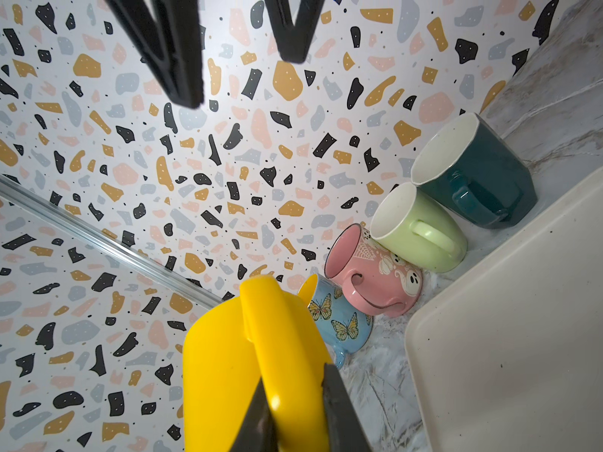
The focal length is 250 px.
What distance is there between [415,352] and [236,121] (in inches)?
20.43

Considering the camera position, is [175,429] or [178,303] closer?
[175,429]

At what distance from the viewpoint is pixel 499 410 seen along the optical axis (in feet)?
0.647

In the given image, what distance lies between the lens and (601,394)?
15.6 cm

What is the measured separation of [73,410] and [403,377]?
58.8cm

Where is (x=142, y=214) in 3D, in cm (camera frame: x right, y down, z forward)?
(-41.8, -2.7, 67.6)

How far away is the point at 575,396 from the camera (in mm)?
166

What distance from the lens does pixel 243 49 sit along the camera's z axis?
50.5cm

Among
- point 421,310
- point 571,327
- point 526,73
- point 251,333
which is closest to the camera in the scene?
point 251,333

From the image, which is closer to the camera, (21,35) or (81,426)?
(81,426)

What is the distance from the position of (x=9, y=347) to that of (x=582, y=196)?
34.56 inches

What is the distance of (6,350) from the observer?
47.1 centimetres

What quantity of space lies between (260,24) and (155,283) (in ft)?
2.126

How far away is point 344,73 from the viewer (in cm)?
50.0

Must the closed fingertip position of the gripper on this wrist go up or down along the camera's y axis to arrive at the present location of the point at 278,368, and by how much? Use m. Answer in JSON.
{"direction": "up", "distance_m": 0.017}

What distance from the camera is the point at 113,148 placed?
2.008ft

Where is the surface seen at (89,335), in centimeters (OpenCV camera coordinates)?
(-46.7, 22.5, 55.5)

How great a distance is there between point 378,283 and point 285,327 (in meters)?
0.276

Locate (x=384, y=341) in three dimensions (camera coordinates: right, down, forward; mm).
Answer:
(121, 158, 360)

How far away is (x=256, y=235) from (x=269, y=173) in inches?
6.27

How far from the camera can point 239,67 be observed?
20.36 inches

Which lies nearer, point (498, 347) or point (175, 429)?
point (498, 347)

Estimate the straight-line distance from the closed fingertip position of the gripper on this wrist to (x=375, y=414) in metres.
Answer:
0.287

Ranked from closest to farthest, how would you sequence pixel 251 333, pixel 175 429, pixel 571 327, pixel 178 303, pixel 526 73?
pixel 251 333 → pixel 571 327 → pixel 526 73 → pixel 175 429 → pixel 178 303

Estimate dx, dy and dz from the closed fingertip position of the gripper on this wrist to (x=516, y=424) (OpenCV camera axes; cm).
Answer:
(16.3, 8.6, 9.2)

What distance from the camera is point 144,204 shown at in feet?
2.174

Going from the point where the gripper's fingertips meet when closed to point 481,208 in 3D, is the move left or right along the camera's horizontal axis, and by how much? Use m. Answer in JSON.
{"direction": "right", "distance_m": 0.162}
